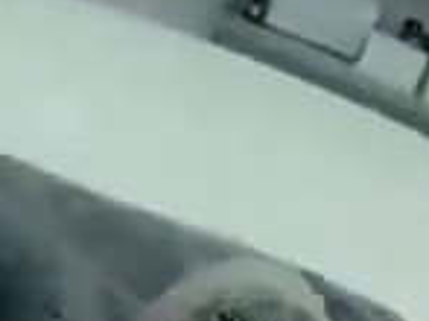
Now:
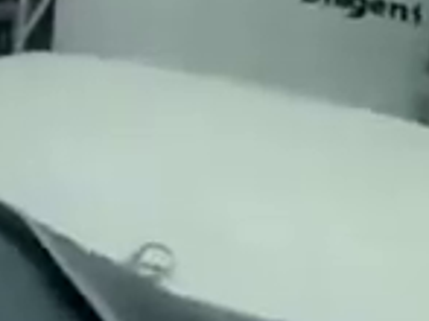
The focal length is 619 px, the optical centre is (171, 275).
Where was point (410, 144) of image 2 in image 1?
[165, 44]
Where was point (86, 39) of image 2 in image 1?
out of view
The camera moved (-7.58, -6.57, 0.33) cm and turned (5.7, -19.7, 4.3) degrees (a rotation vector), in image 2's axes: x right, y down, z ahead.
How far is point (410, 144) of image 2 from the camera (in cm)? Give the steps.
In image 1: (165, 44)
Lens distortion: too large to triangulate
Depth: about 77.9 cm
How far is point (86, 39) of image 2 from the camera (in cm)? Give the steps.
In image 1: out of view, so can't triangulate
Depth: about 275.1 cm
